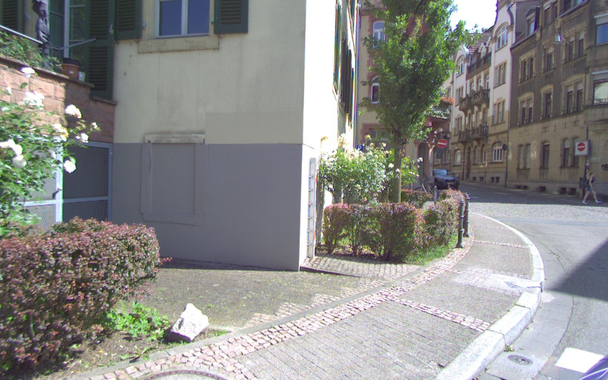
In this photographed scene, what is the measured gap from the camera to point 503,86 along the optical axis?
124ft

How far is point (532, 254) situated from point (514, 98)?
32.5 m

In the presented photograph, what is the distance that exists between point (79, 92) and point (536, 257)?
7.93m

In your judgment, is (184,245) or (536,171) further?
(536,171)

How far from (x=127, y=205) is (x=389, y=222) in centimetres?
409

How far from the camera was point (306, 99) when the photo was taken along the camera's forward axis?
5.63 m

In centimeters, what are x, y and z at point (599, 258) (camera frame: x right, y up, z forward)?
(559, -126, 819)

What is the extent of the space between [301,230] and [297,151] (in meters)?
1.05

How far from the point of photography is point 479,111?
143 ft

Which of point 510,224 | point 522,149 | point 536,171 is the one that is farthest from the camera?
point 522,149

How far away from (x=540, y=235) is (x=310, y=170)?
7895mm

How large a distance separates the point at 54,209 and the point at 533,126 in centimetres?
3547

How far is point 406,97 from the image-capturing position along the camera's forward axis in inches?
451

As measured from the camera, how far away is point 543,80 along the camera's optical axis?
31.7m

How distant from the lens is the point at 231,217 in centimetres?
572

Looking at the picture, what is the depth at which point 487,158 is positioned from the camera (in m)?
41.9

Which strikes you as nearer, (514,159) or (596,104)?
(596,104)

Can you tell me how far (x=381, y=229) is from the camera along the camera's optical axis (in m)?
6.44

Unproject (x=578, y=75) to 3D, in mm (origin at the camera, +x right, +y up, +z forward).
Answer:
(17819, 7201, 27769)

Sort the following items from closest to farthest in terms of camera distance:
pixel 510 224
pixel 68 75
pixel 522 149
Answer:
1. pixel 68 75
2. pixel 510 224
3. pixel 522 149

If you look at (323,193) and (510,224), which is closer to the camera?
(323,193)

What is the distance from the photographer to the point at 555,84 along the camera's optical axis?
30321 millimetres

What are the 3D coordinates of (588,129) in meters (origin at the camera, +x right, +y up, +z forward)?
(17.68, 3.68, 26.69)
